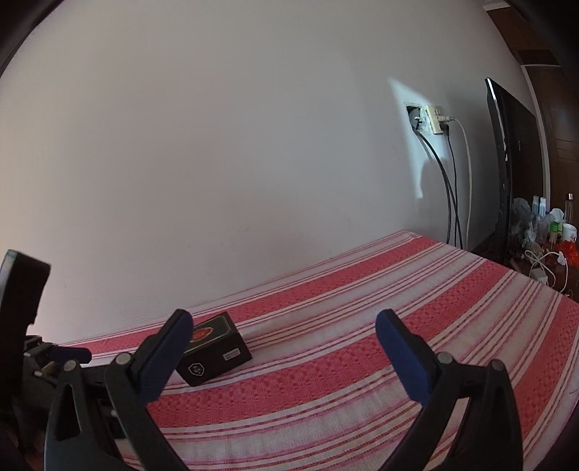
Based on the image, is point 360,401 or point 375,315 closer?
point 360,401

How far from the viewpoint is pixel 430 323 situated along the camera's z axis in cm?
21.1

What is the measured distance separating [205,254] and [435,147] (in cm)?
64.9

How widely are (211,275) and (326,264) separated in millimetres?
229

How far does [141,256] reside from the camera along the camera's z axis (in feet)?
1.18

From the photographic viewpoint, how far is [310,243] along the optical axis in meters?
0.44

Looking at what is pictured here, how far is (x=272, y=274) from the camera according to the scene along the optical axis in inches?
17.36

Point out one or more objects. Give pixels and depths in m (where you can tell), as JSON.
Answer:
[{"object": "dark screen", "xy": [514, 163]}, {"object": "wall socket", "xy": [432, 118], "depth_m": 0.439}]

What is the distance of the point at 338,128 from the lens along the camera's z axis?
0.39 meters

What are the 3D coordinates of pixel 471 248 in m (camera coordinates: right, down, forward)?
(0.724, 0.004, 0.621)

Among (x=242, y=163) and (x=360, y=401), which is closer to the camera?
(x=360, y=401)

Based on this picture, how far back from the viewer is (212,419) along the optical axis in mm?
168

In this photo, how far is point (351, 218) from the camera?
0.45 meters

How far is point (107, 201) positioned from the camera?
12.36 inches

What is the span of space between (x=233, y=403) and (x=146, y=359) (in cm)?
17.3

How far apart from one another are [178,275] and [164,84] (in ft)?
1.22

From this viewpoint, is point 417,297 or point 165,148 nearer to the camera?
point 417,297

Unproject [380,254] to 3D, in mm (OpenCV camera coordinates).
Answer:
(194, 15, 409)
